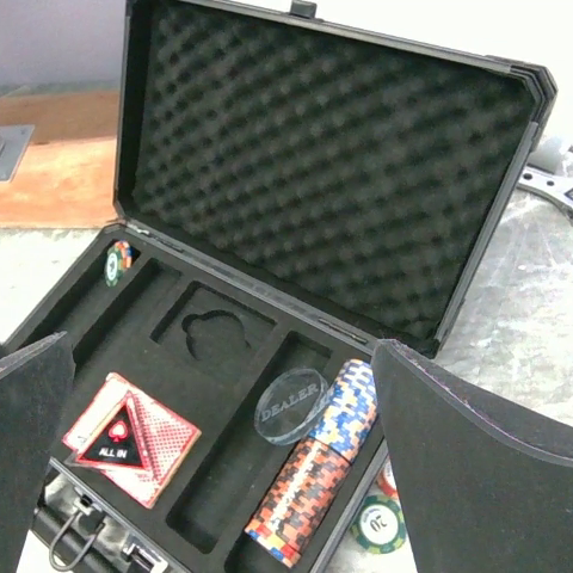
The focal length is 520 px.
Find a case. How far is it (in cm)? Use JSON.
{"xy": [326, 142], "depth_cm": 39.4}
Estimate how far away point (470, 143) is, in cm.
33.7
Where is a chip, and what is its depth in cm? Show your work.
Position in the image: (119, 251)
Endpoints: (119, 241), (119, 281)
Size in pixels = 281 - 241 = 40 px
True size: about 3.8 cm
Distance from the camera = focal length * true size / size in pixels = 520 * 3.8 / 40 = 49.4 cm
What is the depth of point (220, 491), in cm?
39.1
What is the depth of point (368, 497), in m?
0.394
